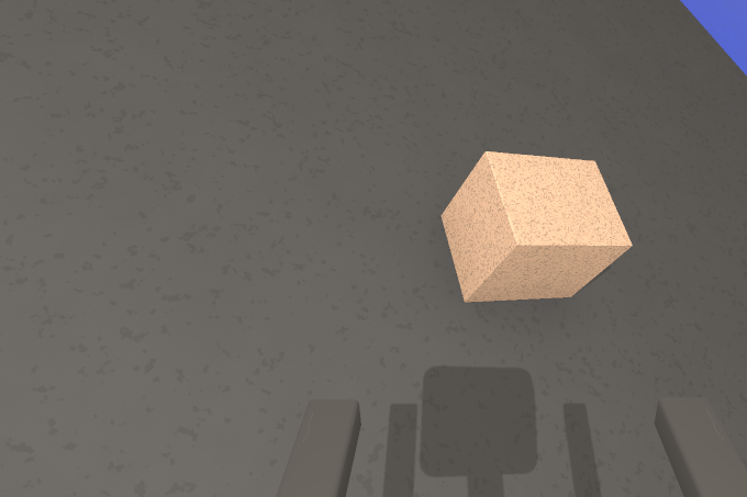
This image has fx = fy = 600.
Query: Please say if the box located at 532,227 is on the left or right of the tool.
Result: Right.
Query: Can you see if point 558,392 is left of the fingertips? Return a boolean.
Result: False
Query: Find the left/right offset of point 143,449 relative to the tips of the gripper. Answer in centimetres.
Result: 15.1 cm to the left.
